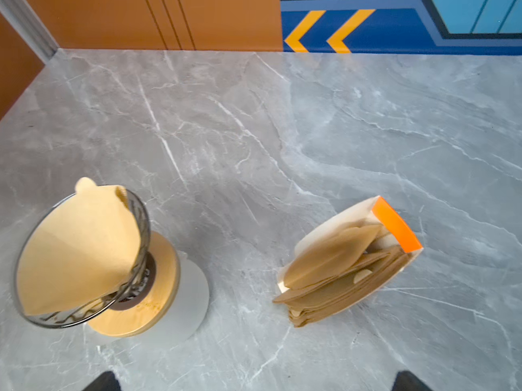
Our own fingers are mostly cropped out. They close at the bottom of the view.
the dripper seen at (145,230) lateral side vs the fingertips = left
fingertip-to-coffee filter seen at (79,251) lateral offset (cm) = left 15.7
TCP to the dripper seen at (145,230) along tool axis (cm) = 12.1
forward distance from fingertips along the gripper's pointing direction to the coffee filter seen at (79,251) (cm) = 14.6
